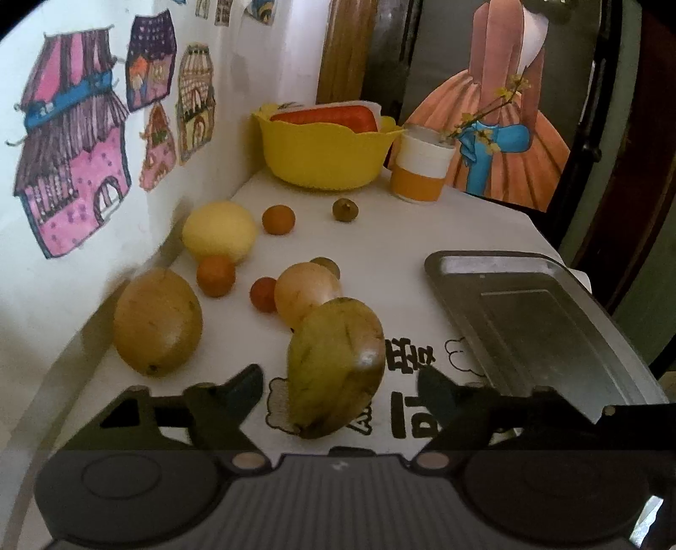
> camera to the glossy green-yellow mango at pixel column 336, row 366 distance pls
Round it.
0.14 meters
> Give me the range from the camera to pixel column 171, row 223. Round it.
0.22 meters
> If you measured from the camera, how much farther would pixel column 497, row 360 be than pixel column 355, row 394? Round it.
0.07 meters
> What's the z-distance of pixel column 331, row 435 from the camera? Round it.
0.16 meters
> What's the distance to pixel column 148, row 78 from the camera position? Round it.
0.13 meters
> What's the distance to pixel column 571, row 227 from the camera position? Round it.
0.91 meters
